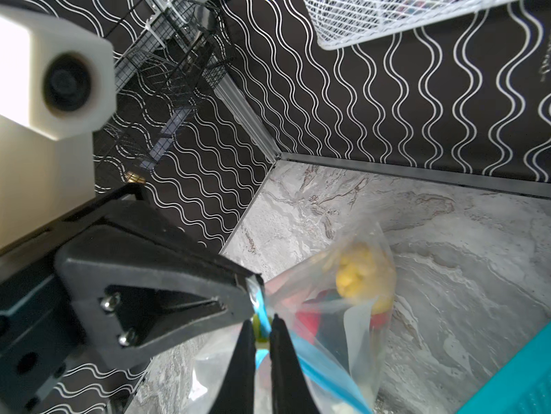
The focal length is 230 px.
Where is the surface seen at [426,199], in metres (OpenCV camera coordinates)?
(0.252, -0.012, 0.402)

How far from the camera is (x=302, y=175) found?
58.4 centimetres

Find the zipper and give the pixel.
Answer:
(323, 373)

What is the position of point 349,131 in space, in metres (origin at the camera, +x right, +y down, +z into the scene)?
(0.153, -0.149, 0.488)

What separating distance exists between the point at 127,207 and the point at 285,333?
97mm

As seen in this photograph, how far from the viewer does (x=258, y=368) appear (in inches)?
15.27

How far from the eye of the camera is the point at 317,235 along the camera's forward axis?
1.562 ft

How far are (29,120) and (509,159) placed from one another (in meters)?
0.511

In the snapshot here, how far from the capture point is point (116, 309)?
9.6 cm

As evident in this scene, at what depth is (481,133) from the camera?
34.9cm

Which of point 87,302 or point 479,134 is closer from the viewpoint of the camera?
point 87,302

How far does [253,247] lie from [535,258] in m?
0.447

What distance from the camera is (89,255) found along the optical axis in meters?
0.085

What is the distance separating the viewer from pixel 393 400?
302mm

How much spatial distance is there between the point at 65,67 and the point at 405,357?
0.412m

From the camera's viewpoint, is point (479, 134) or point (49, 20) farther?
point (479, 134)

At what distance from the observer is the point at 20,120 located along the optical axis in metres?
0.069

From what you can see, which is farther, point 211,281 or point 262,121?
point 262,121
